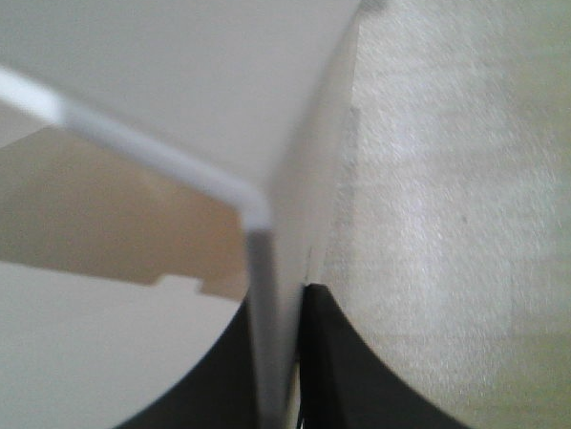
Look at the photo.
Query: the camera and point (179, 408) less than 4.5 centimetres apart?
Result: no
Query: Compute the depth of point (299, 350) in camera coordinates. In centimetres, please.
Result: Roughly 9.5 centimetres.
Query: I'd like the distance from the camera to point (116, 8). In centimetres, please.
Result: About 7.6 centimetres from the camera.
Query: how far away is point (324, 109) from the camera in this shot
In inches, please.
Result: Approximately 4.2 inches.
